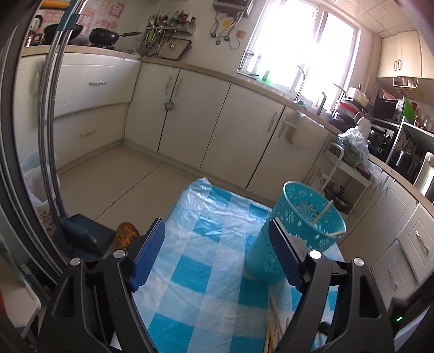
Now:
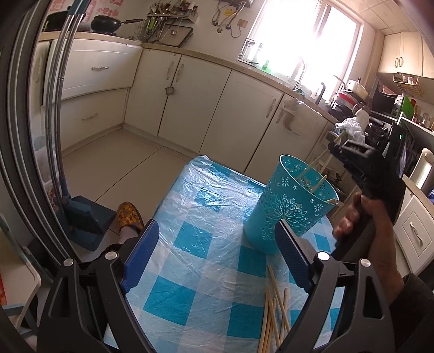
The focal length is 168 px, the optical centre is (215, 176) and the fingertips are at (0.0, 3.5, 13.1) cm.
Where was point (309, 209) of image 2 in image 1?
[314, 244]
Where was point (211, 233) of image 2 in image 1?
[211, 265]
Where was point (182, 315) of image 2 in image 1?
[180, 349]
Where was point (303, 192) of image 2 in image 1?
[308, 229]
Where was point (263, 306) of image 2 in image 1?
[264, 337]
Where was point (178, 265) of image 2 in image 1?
[176, 300]
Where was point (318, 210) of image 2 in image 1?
[323, 245]
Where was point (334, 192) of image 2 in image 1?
[340, 218]
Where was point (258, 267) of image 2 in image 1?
[260, 298]
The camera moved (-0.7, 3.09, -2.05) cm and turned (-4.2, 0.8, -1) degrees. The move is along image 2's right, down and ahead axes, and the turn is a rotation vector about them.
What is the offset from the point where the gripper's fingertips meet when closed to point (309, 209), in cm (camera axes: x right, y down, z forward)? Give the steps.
Match in image 1: (314, 244)
Lens distortion: too large to triangulate
Estimated depth ≈ 20.8 cm
Right of the camera ≈ 13.2 cm
Down from the camera ≈ 4.7 cm
From the fingertips = (right, down, depth) − fingertips = (13.2, 4.7, 20.8) − (0.0, 3.5, 13.1) = (13.2, 1.2, 7.7) cm
Would the fingertips close on that exact spot? no
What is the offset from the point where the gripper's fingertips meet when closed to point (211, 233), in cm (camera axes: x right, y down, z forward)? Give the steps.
Match in image 1: (211, 265)
Lens distortion: too large to triangulate
Estimated depth ≈ 28.2 cm
Right of the camera ≈ -0.7 cm
Down from the camera ≈ 10.0 cm
From the fingertips = (right, down, depth) − fingertips = (-0.7, 10.0, 28.2) − (0.0, 3.5, 13.1) = (-0.7, 6.5, 15.1) cm
Would the fingertips close on that exact spot? no
